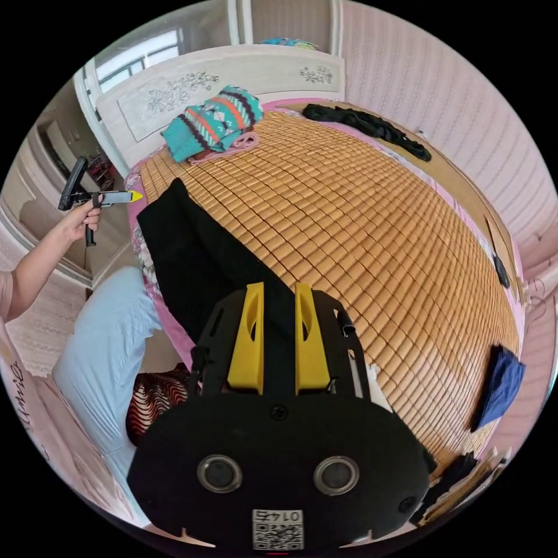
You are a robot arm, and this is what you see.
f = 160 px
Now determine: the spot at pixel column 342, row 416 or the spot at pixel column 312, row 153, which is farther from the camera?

the spot at pixel column 312, row 153

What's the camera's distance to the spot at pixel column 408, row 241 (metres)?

~0.337 m

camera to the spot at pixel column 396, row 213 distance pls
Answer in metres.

~0.368 m

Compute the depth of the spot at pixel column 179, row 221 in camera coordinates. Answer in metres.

~0.359 m

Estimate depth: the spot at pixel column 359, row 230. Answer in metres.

~0.349 m

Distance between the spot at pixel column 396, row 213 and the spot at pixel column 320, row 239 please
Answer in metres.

~0.264 m

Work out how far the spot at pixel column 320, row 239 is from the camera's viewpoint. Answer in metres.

~0.337 m

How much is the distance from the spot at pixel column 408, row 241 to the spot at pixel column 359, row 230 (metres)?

~0.146 m

